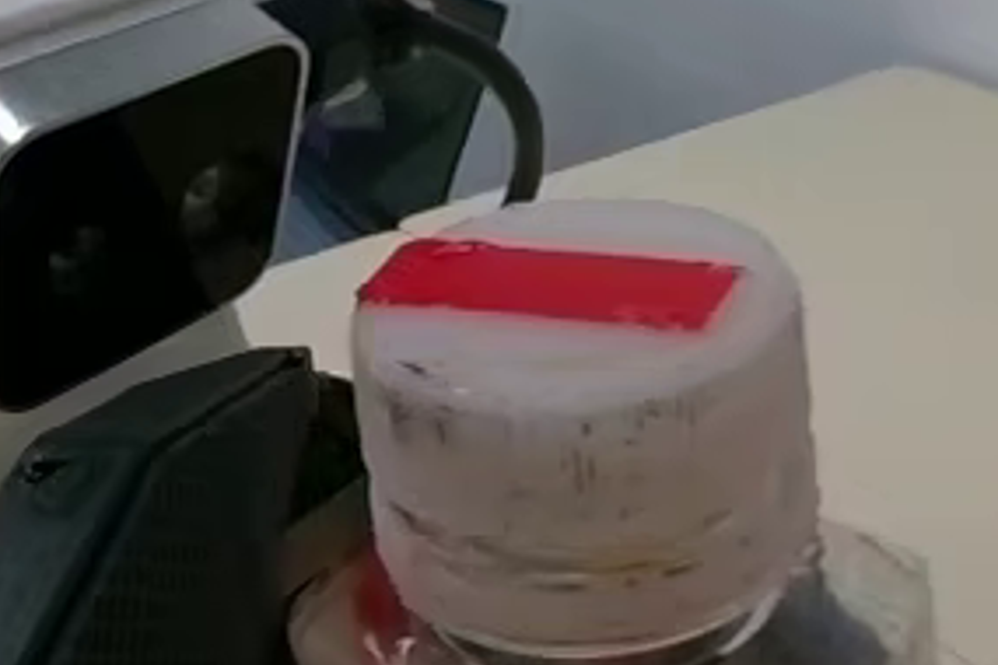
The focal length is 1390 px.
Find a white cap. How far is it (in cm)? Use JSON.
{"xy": [597, 488], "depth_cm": 9.8}
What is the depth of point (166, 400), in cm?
8.7
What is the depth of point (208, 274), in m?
0.16
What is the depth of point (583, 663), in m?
0.11
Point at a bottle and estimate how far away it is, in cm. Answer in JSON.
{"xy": [604, 624], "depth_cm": 10.5}
